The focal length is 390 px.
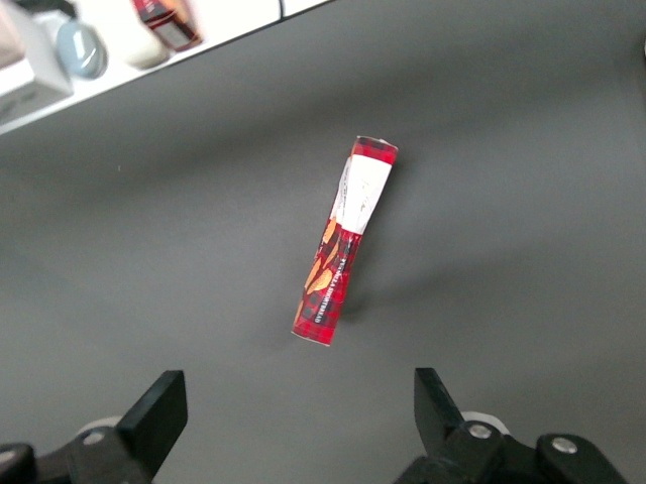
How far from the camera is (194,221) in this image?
1.620 ft

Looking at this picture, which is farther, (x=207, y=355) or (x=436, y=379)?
(x=207, y=355)

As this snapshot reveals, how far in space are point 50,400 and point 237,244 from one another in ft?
1.107

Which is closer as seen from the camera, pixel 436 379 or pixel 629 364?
pixel 436 379

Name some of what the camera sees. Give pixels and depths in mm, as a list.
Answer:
- box (343, 243): 380 mm

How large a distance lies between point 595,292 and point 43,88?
69.8 centimetres

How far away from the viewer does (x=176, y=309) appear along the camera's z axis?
50.7 centimetres

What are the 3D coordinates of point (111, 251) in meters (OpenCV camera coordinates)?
(-0.276, 0.005, 0.502)

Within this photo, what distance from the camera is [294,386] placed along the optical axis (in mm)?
511

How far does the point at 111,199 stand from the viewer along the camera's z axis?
1.626 feet

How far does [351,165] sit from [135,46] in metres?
0.294

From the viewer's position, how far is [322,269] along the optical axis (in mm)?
418

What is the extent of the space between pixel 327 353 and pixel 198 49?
41.0cm

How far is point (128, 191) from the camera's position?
494mm

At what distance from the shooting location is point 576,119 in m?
0.462

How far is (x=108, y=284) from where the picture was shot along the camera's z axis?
19.96 inches

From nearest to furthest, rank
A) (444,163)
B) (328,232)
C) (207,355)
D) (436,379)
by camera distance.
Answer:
(436,379) → (328,232) → (444,163) → (207,355)

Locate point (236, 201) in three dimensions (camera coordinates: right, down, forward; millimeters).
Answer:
(-112, -58, 489)
